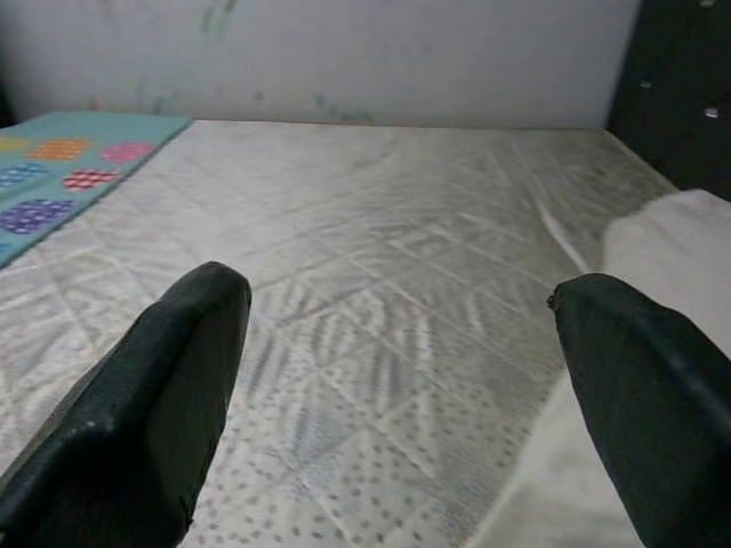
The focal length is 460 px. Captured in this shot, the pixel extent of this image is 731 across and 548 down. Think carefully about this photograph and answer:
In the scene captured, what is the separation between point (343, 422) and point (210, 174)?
0.736 m

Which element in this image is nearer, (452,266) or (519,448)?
(519,448)

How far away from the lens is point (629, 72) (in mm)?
1184

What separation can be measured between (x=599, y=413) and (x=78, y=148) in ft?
4.428

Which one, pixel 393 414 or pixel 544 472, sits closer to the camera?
pixel 544 472

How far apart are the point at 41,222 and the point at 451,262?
2.437ft

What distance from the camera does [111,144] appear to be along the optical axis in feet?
3.866

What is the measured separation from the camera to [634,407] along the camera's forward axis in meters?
0.074

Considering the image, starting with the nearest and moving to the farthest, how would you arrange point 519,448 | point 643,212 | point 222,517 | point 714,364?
point 714,364 < point 222,517 < point 519,448 < point 643,212

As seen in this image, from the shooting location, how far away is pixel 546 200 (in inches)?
37.80

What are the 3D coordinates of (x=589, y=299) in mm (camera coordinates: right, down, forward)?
(42, 6, 88)

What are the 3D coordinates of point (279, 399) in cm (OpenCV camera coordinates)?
(-9.8, 14.8, 52.8)

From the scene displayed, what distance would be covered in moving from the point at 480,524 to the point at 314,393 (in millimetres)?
218

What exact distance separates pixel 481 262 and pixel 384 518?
45.8 centimetres

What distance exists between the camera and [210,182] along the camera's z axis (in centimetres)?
101.2

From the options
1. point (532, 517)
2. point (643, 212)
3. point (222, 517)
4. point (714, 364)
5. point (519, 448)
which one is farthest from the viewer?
point (643, 212)

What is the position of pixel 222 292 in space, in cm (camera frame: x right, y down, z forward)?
(-2.5, 0.4, 8.2)

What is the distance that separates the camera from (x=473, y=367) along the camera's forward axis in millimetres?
576

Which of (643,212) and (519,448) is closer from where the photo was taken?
(519,448)

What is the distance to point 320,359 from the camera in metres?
0.582

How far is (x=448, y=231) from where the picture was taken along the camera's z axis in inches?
33.48

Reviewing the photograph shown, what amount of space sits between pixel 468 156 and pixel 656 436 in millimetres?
1131

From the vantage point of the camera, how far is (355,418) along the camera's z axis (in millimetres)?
508
